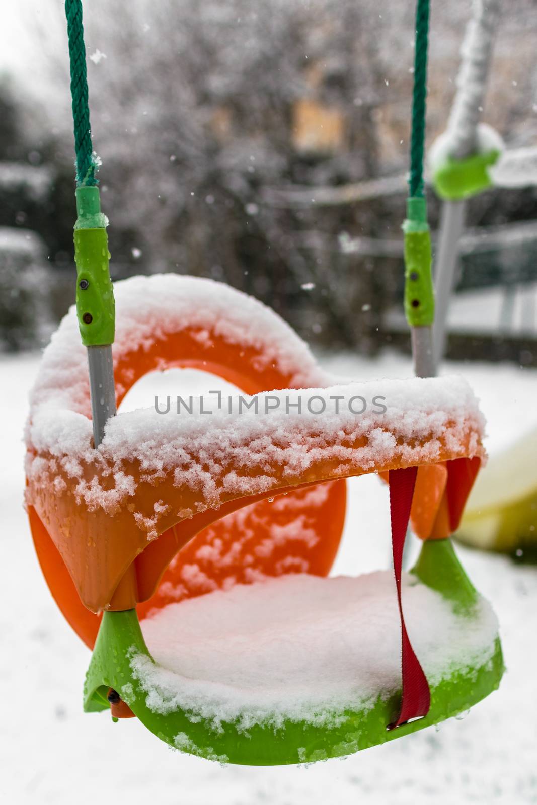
From the viewpoint of this photo, the green plastic rope sleeve seen at (93, 271) is 72.4 cm away.
Pixel (91, 542) lies at roughly 74.2 cm from the camera.
From the viewpoint of this photo, pixel (148, 469) is 72.2 cm away.
